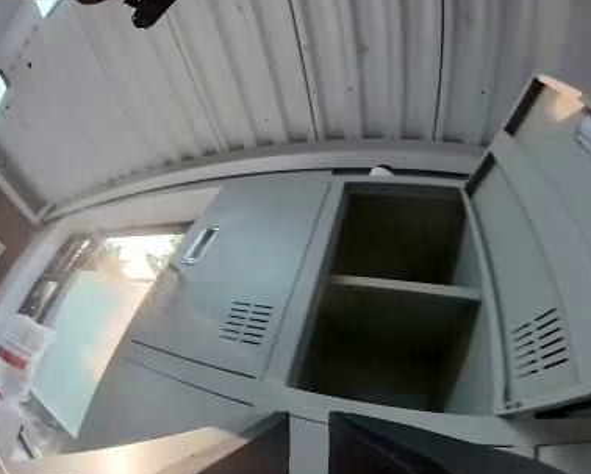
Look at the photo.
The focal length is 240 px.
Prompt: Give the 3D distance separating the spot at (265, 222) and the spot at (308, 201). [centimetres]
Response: roughly 9.9 centimetres

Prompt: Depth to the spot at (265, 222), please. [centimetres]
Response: roughly 46.6 centimetres

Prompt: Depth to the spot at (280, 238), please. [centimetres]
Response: roughly 42.1 centimetres

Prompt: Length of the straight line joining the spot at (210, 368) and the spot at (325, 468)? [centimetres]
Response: roughly 18.8 centimetres

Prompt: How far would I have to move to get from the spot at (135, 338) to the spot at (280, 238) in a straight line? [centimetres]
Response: roughly 30.5 centimetres

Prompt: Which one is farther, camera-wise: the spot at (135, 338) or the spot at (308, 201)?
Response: the spot at (308, 201)

